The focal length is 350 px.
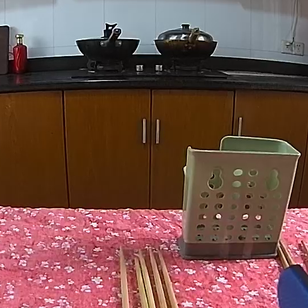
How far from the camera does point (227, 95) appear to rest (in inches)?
58.28

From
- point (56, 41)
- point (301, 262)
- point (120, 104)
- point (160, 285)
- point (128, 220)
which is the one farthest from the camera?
point (56, 41)

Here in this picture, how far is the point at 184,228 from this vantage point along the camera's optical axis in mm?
406

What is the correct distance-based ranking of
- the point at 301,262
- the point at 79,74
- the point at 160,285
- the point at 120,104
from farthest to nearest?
the point at 79,74
the point at 120,104
the point at 301,262
the point at 160,285

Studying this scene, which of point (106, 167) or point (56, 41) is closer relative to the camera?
point (106, 167)

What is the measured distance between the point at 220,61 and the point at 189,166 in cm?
173.4

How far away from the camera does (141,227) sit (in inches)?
18.89

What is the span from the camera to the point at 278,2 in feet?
6.289

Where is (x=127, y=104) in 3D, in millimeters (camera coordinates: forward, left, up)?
(1437, 108, 207)

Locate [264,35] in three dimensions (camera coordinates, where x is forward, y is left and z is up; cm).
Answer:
(196.5, -67.7, 72.6)

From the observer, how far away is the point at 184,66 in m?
1.677

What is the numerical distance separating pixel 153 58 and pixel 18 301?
165.0cm

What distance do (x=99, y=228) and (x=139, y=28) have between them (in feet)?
5.329

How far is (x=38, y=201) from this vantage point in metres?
1.504

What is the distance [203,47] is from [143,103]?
1.433 ft

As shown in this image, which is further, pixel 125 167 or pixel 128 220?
pixel 125 167

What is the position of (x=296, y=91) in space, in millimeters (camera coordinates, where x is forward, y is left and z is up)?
(1508, -665, 298)

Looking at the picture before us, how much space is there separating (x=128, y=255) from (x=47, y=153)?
1.126 meters

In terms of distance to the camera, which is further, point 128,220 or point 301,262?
point 128,220

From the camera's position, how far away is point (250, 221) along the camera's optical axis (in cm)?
39.4

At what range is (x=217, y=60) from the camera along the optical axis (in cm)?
197.4

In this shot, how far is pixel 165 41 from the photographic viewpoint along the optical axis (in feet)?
5.284

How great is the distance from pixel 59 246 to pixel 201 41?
54.39 inches
